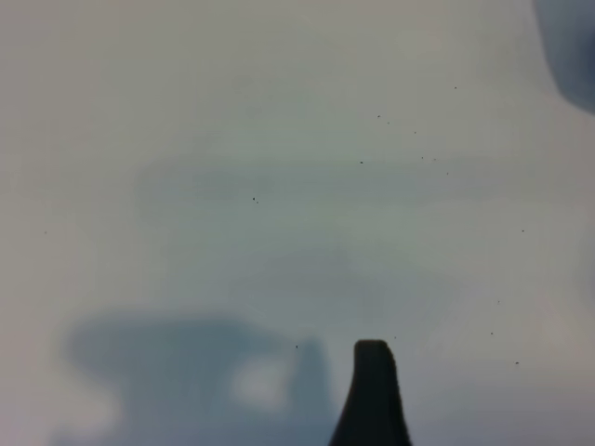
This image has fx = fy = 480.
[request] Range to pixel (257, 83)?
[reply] Looking through the camera, pixel (257, 83) is about 380 millimetres away.
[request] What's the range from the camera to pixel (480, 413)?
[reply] Pixel (480, 413) is at a depth of 273 millimetres.
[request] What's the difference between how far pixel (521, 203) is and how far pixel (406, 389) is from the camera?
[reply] From the camera, pixel (521, 203) is more distant than pixel (406, 389) by 57 millimetres.
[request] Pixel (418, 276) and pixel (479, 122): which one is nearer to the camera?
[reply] Between pixel (418, 276) and pixel (479, 122), the one that comes first in depth is pixel (418, 276).
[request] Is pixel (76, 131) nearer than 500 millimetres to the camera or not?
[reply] Yes.
